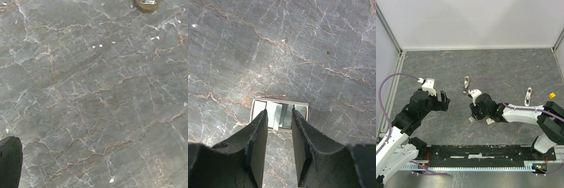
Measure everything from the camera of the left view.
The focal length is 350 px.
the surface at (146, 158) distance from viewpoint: 32.8 centimeters.
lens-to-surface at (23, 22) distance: 34.3 centimeters.
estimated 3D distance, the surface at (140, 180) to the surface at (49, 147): 9.1 centimeters.
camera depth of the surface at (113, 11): 35.6 centimeters.
